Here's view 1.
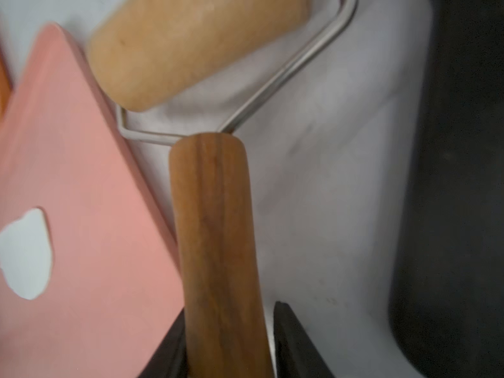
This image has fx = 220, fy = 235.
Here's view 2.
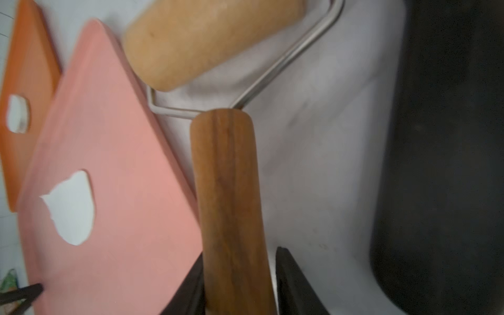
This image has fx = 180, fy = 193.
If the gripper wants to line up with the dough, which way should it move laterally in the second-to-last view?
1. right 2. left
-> 2. left
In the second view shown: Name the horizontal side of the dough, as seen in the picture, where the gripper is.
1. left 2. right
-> 2. right
